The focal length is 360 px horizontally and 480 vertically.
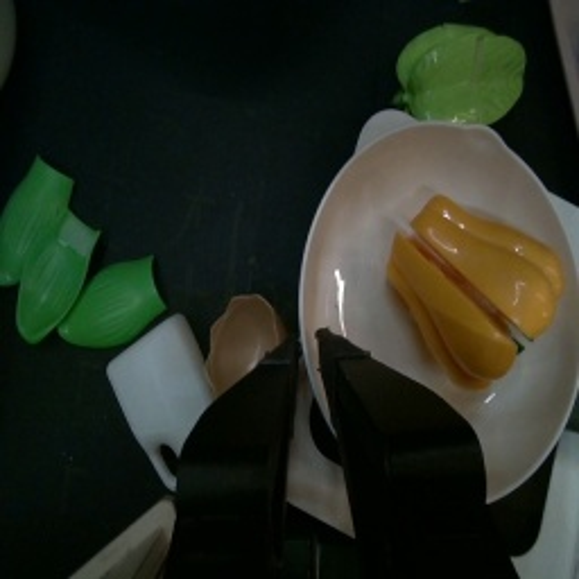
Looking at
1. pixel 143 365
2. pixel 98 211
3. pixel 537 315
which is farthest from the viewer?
pixel 98 211

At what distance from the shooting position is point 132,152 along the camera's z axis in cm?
20.9

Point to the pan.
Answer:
(430, 295)

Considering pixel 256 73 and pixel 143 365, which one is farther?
pixel 256 73

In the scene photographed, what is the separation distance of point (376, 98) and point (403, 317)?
0.11 meters

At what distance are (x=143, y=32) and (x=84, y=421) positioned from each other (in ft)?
0.58

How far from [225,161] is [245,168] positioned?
13 mm

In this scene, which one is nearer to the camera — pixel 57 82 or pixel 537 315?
pixel 537 315

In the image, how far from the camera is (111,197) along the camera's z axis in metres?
0.20

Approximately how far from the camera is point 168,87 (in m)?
0.22

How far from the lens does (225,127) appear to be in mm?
215

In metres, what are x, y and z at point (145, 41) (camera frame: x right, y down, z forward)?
(-0.090, -0.117, 0.219)

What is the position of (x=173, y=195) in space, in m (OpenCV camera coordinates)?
(-0.069, -0.043, 0.208)

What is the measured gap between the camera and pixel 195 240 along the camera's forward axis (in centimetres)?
20.5

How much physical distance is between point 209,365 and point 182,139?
0.343ft

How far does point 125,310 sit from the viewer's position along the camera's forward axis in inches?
7.52

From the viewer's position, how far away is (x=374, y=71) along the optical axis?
0.22m

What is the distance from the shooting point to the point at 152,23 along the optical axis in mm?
221
